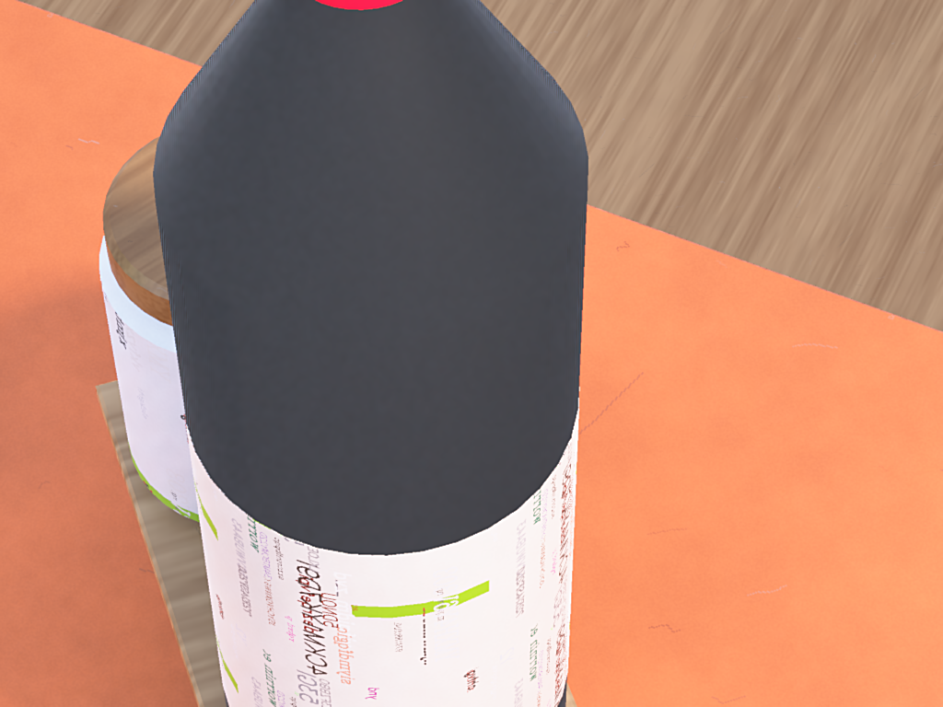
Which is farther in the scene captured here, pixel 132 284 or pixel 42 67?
pixel 42 67

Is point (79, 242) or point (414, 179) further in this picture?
point (79, 242)

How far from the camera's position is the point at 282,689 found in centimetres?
70.9

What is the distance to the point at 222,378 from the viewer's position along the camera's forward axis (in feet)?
2.022

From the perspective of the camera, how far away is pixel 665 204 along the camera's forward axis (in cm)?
216.6

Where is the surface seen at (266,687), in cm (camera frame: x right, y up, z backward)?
(-4.8, -7.9, -71.4)

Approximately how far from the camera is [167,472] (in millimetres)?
818

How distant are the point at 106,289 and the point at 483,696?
0.153m

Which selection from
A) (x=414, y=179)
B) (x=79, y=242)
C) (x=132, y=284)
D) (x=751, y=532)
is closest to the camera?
(x=414, y=179)

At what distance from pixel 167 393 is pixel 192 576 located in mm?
66

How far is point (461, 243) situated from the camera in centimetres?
58.1

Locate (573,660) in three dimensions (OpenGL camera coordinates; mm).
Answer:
(30, -90, -885)

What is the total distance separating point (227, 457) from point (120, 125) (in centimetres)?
38.3

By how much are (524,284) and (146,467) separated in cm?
25.8

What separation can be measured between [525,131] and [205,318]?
7.5 centimetres

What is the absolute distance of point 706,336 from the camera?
3.129 ft

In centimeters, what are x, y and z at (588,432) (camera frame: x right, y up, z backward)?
(3.6, -2.4, -93.2)

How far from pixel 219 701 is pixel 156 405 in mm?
81

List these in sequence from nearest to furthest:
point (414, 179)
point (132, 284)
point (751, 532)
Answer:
point (414, 179)
point (132, 284)
point (751, 532)

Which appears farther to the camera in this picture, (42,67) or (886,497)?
(42,67)

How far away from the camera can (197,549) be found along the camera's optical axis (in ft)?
2.730

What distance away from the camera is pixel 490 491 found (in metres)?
0.640

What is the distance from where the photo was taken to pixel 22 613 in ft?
2.936
